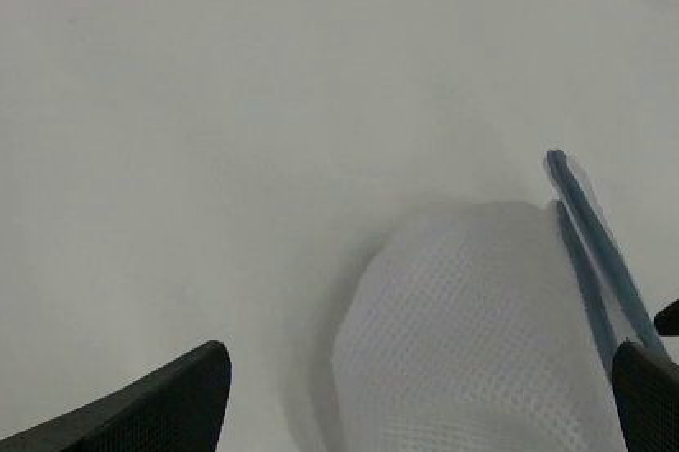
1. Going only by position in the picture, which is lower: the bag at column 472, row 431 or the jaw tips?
The bag at column 472, row 431
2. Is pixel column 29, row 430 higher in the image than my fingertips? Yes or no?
No
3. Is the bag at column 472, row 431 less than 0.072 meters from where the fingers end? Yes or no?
No
